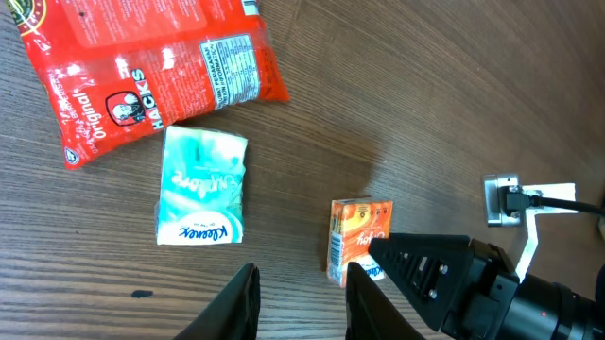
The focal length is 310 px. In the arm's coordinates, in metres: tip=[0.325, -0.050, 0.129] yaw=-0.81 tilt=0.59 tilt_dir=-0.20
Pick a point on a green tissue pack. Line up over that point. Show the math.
Green tissue pack: pixel (201, 184)
Where the gripper would land: (215, 203)
Error right in the picture ≈ -0.008 m
Error up in the picture ≈ 0.012 m
Picture right, in the arm's axes = (cos(yaw), sin(yaw)) = (cos(-0.81), sin(-0.81)) = (0.689, -0.724)
Picture up, in the arm's axes = (-sin(yaw), cos(yaw)) = (0.724, 0.689)
Move = error right · picture right + error up · picture up = -0.008 · (0.689, -0.724) + 0.012 · (0.724, 0.689) = (0.003, 0.014) m
Goal = tip + move = (0.325, -0.050) + (0.003, 0.014) = (0.328, -0.036) m
Length of the move = √(0.003² + 0.014²) = 0.014 m
Lined up already (within 0.02 m)? 0.014 < 0.02, so yes
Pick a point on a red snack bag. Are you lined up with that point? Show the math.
Red snack bag: pixel (142, 65)
Where the gripper would land: (215, 203)
Error right in the picture ≈ -0.037 m
Error up in the picture ≈ 0.078 m
Picture right, in the arm's axes = (cos(yaw), sin(yaw)) = (cos(-0.81), sin(-0.81)) = (0.689, -0.724)
Picture up, in the arm's axes = (-sin(yaw), cos(yaw)) = (0.724, 0.689)
Move = error right · picture right + error up · picture up = -0.037 · (0.689, -0.724) + 0.078 · (0.724, 0.689) = (0.031, 0.081) m
Goal = tip + move = (0.325, -0.050) + (0.031, 0.081) = (0.356, 0.031) m
Length of the move = √(0.031² + 0.081²) = 0.087 m
Lined up (within 0.02 m)? 0.087 ≥ 0.02, so no
